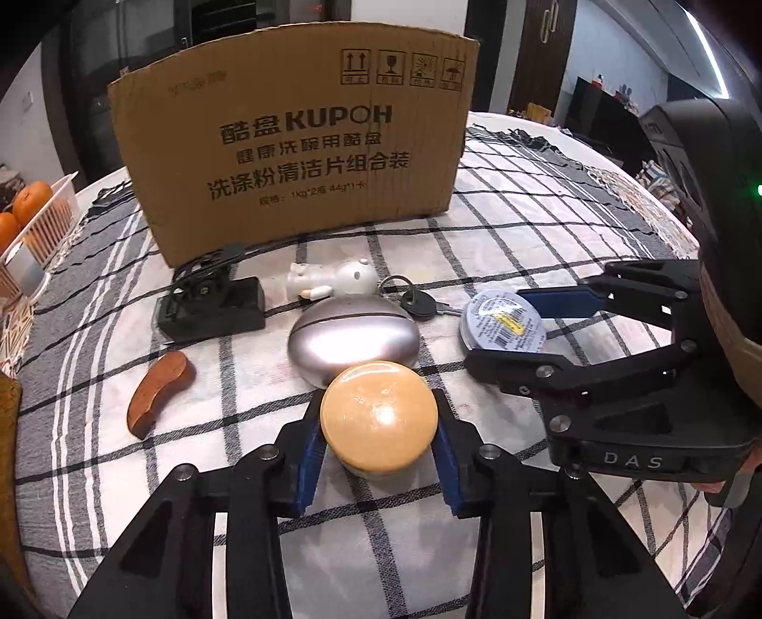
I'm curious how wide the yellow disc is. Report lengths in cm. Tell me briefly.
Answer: Something like 3.8 cm.
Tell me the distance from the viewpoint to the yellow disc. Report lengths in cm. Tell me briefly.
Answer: The depth is 9.3 cm.
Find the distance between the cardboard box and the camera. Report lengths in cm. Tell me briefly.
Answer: Roughly 13.4 cm.
